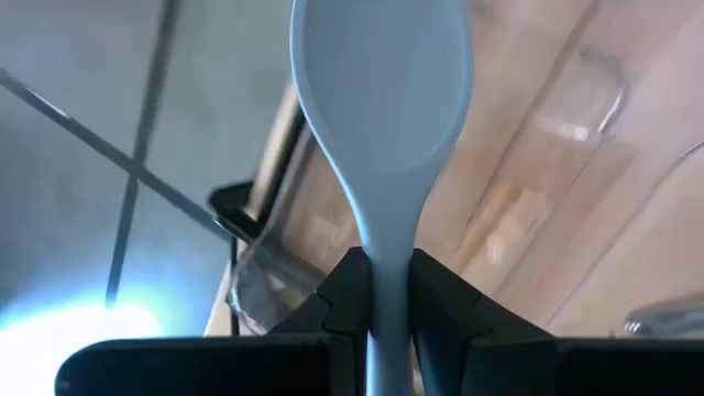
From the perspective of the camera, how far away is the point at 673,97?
20.9 cm

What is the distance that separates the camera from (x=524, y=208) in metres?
0.252

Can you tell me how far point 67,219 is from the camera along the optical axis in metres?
1.860

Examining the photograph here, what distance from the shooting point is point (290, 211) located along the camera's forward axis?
1.059 feet

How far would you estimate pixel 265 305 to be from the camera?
328 mm

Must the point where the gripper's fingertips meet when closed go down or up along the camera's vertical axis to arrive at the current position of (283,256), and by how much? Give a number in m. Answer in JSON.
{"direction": "down", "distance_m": 0.032}

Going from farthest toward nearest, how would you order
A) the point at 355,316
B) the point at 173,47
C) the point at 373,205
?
1. the point at 173,47
2. the point at 373,205
3. the point at 355,316

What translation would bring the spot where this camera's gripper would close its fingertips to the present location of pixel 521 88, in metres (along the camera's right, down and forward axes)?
(0.102, -0.094, 0.128)

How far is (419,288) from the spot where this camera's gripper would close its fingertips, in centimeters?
2.5

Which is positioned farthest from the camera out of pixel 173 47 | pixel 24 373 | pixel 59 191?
pixel 24 373

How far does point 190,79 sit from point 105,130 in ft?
1.909

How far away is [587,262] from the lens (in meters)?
0.243

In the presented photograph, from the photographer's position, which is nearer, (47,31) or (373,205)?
(373,205)

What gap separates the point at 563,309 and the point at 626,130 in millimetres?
129

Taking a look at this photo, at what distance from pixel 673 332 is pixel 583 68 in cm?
18.3

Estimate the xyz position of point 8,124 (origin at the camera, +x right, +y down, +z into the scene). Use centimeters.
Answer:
(-184.2, -40.3, 187.4)

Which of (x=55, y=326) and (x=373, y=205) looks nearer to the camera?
(x=373, y=205)

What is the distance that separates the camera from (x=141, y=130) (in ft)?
5.119

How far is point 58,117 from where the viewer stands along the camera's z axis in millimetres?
1725

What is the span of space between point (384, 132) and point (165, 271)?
72.91 inches

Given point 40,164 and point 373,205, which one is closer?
point 373,205

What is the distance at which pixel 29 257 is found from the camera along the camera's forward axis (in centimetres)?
205.9

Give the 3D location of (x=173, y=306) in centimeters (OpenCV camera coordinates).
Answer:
(-87.8, 51.0, 170.7)

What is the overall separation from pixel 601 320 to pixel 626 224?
71mm

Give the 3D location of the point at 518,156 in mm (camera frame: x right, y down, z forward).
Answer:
(114, -31, 247)

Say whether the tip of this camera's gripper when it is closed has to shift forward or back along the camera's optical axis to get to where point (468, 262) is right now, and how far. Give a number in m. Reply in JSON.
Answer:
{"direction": "forward", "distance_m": 0.165}

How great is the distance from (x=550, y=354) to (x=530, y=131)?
23.4cm
